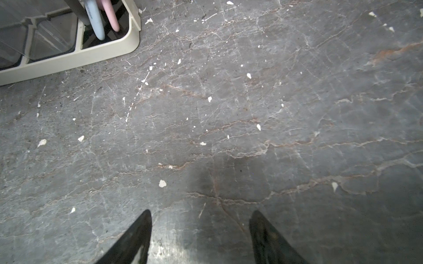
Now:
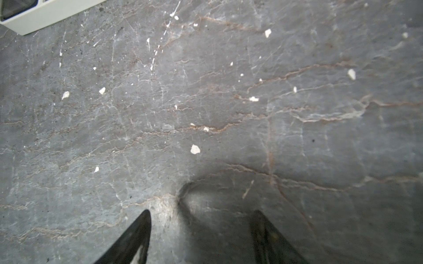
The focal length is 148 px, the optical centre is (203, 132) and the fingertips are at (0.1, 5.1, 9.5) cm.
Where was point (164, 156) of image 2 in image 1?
[137, 191]
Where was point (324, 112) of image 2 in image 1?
[245, 151]
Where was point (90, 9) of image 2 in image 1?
[72, 70]
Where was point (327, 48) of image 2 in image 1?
[244, 110]
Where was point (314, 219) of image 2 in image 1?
[245, 225]
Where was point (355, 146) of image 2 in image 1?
[264, 172]
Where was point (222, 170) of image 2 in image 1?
[183, 197]
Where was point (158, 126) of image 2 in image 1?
[132, 166]
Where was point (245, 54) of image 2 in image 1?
[196, 112]
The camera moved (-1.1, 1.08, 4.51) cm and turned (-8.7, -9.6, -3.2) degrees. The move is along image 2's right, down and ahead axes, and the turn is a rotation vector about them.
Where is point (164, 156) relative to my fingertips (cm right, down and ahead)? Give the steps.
Match in image 1: (137, 191)
Lens distortion: small
Without the rotation = (137, 191) rotated by (8.7, 9.6, 3.2) degrees = (165, 161)
Disparity in y = 161 - 156 = 5 px, too small to triangulate
Depth ~ 12.1 cm
Right of the camera ~ -3.2 cm
Down from the camera ~ 1.8 cm
Offset = (right, down, depth) - fingertips = (-3.2, 1.8, 12.1) - (0.1, 5.1, 9.5) = (-3.3, -3.3, 2.6) cm
If I closed now, would that point be between the fingertips? no
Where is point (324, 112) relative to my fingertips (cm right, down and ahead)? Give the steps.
Match in image 1: (245, 151)
Lens distortion: small
Without the rotation = (245, 151) rotated by (8.7, 9.6, 3.2) degrees = (272, 132)
Disparity in x = 272 - 324 = -52 px
Pixels from centre = 272 - 203 = 69 px
Depth = (focal length * move right - pixels from centre * move ahead) / disparity = (148 * (-1.1) - 69 * 4.51) / (-52) = (-162.8 - 311.19) / (-52) = -473.99 / (-52) = 9.1 cm
Right of the camera = (x - centre x) * depth / focal length = (324 - 203) * 9.1 / 148 = 7.4 cm
Down from the camera = (y - centre y) * depth / focal length = (112 - 132) * 9.1 / 148 = -1.2 cm
Offset = (right, down, depth) - fingertips = (7.4, -1.2, 9.1) - (0.1, 5.1, 9.5) = (7.3, -6.3, -0.4) cm
If I closed now, would that point be between the fingertips? no
